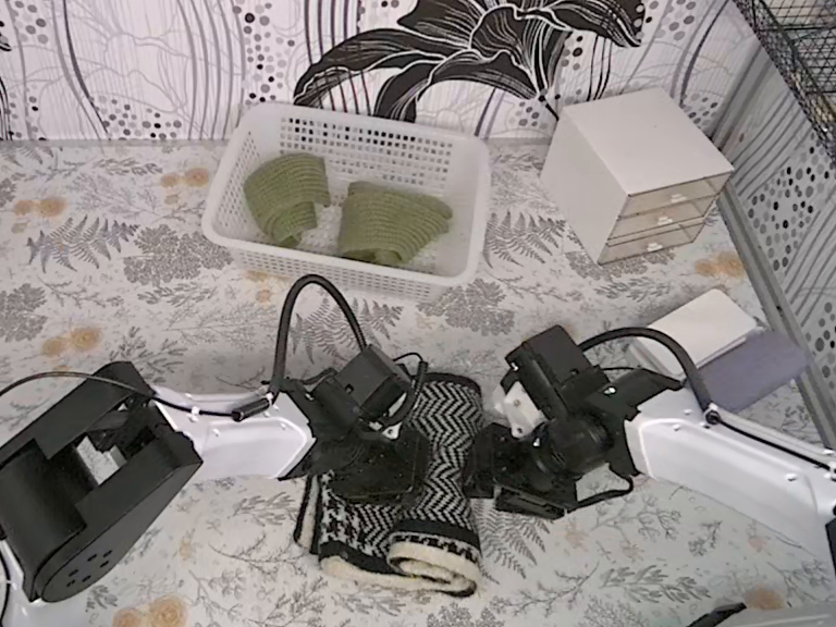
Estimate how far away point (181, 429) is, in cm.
52.4
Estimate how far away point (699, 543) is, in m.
0.85
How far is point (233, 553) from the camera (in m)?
0.85
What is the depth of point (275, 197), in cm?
107.5
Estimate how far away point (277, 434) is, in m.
0.62
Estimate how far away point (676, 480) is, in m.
0.60
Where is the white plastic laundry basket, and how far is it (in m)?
(408, 200), 1.053 m
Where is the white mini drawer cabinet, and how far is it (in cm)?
(632, 174), 99.9 cm
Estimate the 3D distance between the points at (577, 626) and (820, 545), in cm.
38.7
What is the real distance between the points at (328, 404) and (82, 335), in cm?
41.4
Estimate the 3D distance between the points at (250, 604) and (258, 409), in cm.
32.5
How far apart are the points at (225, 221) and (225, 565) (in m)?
0.42
